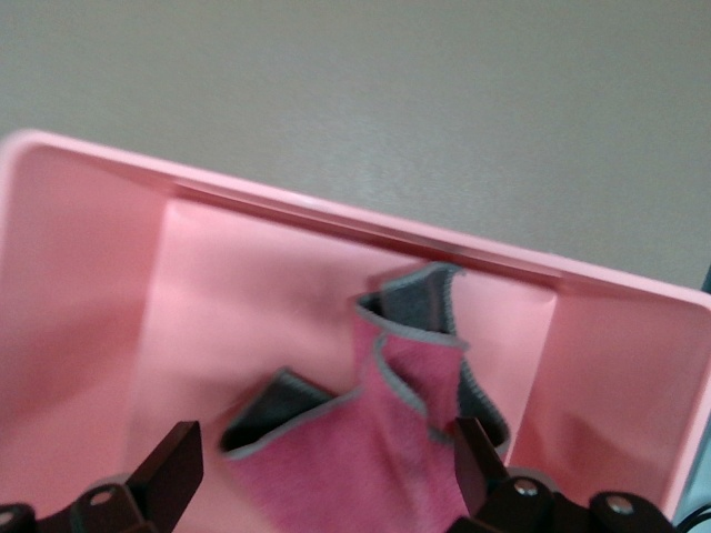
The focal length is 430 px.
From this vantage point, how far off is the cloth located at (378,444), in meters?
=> 0.212 meters
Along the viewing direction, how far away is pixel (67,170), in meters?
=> 0.154 meters
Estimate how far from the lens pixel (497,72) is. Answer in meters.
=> 0.225 meters
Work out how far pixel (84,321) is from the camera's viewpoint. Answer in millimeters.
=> 188 millimeters
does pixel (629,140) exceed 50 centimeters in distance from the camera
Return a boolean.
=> false
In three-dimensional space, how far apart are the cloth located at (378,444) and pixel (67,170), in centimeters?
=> 17.8 centimeters
